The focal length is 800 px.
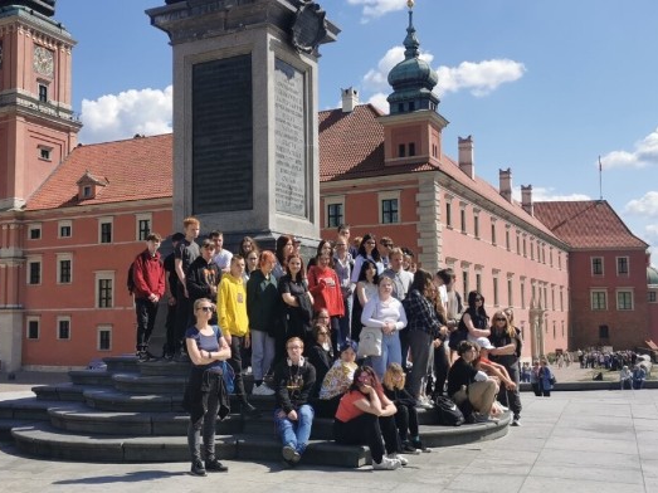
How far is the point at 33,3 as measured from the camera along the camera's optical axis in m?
48.9

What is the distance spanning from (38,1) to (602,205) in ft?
172

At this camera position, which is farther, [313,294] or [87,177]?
[87,177]

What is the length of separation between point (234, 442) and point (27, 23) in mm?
44819

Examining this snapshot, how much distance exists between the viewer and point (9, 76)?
4616 cm

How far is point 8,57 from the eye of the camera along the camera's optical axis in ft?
152

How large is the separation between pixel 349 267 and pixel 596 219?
6876 cm

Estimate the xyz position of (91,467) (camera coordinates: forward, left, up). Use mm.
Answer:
(8135, 2454, -2281)

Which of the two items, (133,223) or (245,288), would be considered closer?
(245,288)

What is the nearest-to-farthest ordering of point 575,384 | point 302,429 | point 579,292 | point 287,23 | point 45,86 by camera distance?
point 302,429 < point 287,23 < point 575,384 < point 45,86 < point 579,292

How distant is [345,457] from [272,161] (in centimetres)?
509

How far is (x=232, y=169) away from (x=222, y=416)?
486cm

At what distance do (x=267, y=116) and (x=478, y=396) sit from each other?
16.2ft

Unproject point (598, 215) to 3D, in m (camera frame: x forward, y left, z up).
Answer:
(75.44, -24.66, 2.83)

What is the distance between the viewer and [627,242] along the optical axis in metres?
71.3

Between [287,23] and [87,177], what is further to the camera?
[87,177]

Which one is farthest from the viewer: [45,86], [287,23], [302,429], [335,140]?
[45,86]

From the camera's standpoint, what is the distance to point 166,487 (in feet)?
23.3

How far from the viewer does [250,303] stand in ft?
30.5

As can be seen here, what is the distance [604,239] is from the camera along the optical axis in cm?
7317

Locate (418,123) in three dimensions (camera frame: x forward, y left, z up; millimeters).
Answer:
(37831, -4156, 5734)

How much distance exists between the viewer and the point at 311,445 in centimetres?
833

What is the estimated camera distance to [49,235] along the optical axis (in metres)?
45.2
